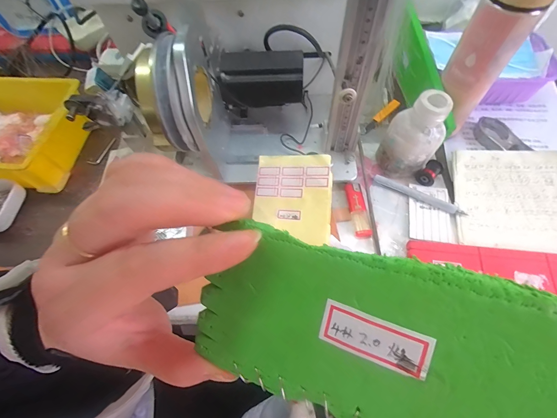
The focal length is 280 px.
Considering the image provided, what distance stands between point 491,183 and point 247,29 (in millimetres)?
415

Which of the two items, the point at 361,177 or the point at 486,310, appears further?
the point at 361,177

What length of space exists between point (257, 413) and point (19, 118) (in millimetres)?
625

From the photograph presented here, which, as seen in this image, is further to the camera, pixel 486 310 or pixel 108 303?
pixel 108 303

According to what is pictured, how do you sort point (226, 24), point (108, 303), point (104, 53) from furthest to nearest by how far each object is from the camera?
1. point (104, 53)
2. point (226, 24)
3. point (108, 303)

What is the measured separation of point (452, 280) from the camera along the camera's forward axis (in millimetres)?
83

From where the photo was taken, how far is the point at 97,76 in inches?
21.57

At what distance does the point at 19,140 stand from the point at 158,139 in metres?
0.408

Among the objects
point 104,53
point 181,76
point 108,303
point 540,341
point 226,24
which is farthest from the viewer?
point 104,53

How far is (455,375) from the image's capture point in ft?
0.274

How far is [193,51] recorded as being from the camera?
289 mm

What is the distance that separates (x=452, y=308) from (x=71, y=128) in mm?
466

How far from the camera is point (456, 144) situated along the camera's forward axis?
0.452m

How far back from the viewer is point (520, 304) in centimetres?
7.6

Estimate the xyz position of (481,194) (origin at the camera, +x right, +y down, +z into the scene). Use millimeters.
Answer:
(292, -21, 404)

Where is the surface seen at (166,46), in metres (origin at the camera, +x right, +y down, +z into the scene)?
(-0.105, -0.153, 0.264)

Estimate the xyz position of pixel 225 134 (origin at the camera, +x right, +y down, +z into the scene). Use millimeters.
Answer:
(-78, -108, 408)

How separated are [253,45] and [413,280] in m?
0.441

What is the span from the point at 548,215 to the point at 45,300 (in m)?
0.534

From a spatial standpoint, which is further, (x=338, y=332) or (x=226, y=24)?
(x=226, y=24)

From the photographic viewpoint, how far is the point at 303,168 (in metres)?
0.385

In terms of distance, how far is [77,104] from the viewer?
0.353 metres

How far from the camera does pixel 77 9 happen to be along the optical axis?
1.786 feet
